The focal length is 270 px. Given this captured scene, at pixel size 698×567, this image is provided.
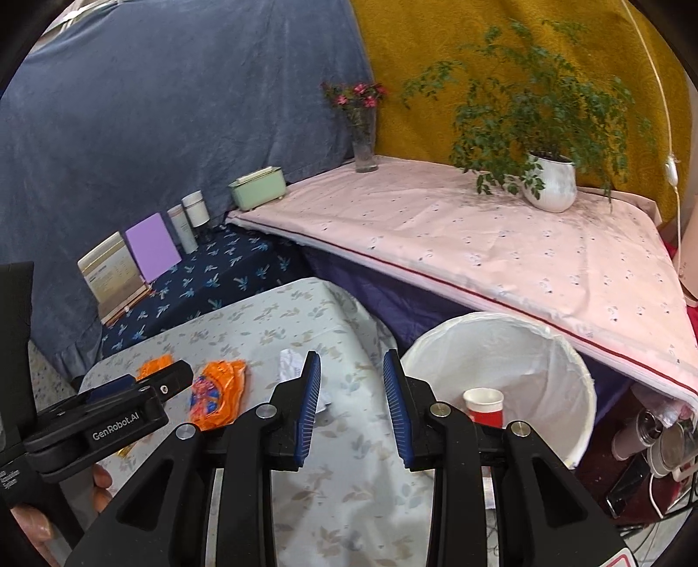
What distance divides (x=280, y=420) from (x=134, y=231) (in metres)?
1.066

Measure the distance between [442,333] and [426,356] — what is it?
0.038 metres

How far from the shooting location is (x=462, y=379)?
0.408 m

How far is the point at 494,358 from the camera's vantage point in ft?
1.219

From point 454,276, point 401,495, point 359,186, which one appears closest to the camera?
point 401,495

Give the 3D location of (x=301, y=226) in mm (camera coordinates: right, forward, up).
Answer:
(-121, 639, 163)

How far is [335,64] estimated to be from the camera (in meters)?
0.848

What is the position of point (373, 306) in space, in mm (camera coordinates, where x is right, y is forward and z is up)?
(69, 831, -41)

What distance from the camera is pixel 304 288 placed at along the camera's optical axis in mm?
503

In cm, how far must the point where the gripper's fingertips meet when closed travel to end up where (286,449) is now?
6.6

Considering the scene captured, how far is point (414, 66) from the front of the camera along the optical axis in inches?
27.66

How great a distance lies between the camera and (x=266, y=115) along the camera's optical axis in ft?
2.859

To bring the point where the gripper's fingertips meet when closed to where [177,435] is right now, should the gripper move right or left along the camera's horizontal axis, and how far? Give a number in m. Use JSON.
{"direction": "left", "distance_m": 0.054}

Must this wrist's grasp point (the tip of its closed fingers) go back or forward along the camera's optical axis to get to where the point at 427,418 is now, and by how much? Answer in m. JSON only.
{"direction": "back", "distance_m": 0.053}

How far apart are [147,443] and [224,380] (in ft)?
0.574

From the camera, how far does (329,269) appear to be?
2.877ft

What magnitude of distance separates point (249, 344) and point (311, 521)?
0.285m

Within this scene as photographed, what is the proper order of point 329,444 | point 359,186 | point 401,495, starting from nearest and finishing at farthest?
point 401,495
point 329,444
point 359,186

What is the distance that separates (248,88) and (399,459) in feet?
3.888

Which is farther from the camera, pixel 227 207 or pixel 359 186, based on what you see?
pixel 227 207

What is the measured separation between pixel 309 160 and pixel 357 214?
24.57 inches

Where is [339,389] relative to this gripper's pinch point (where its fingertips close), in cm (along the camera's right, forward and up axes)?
(-1.5, 18.4, -7.9)

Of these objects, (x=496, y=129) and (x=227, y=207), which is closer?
(x=496, y=129)

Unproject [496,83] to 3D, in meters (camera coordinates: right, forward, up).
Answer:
(0.387, 0.476, 0.558)

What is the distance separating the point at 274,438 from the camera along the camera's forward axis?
71mm

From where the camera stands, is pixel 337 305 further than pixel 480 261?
Yes

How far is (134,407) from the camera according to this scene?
0.286 feet
